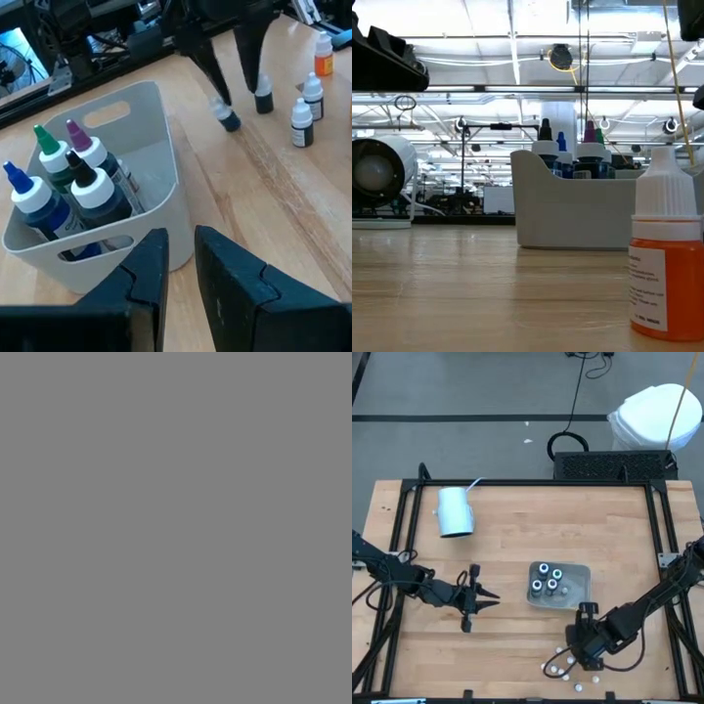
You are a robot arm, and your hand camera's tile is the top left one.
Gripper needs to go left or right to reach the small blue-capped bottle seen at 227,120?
right

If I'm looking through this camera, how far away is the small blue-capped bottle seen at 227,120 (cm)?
35

